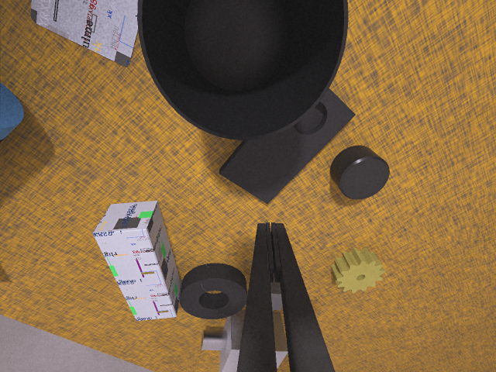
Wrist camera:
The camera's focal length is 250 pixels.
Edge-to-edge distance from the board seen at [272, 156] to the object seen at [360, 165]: 1.9 cm
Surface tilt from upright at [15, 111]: 0°
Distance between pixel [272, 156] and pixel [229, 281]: 13.8 cm
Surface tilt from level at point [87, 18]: 0°
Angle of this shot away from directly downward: 32°
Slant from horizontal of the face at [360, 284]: 1°
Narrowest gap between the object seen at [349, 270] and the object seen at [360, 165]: 8.4 cm
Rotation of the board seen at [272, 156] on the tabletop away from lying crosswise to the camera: 51°
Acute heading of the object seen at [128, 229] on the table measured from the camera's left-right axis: 88°
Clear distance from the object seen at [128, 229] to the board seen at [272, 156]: 6.1 cm
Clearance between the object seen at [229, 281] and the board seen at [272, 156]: 9.1 cm
